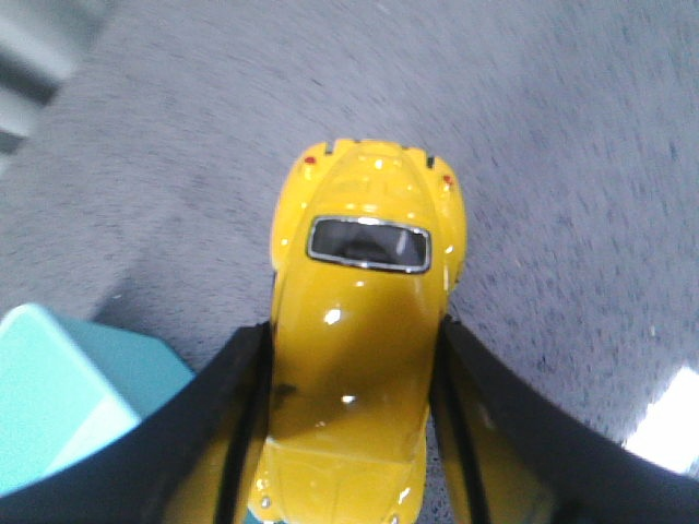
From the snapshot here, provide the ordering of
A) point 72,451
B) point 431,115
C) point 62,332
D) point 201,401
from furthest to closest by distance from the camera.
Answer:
point 72,451, point 431,115, point 62,332, point 201,401

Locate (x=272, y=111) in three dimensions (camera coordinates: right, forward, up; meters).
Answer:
(-0.054, 0.372, 0.087)

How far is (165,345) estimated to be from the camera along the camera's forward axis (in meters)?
0.34

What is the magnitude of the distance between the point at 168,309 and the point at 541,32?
0.967 feet

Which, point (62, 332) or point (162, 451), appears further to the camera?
point (62, 332)

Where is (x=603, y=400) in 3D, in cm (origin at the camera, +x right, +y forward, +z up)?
(12.7, 27.0, -8.1)

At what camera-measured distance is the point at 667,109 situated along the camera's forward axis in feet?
0.96

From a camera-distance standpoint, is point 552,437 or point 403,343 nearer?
point 552,437

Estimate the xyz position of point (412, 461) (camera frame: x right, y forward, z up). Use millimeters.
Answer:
(14, 119, -49)

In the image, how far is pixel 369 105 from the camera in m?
0.35

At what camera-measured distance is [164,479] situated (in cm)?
6.4

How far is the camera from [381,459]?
117 millimetres

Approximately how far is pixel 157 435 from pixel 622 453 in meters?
0.06

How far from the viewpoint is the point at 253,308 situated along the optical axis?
0.34 metres

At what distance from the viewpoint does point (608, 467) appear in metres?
0.07

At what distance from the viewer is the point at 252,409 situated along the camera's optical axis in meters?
0.10

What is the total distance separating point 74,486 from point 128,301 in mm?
333

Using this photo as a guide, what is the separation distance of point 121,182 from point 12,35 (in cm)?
12.9

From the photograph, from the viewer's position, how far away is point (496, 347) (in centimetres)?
29.1

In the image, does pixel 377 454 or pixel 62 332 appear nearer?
pixel 377 454

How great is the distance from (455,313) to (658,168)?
13.2 centimetres

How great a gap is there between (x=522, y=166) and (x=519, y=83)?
5.2 centimetres

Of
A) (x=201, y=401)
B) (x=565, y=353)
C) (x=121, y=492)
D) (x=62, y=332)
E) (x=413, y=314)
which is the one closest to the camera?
(x=121, y=492)
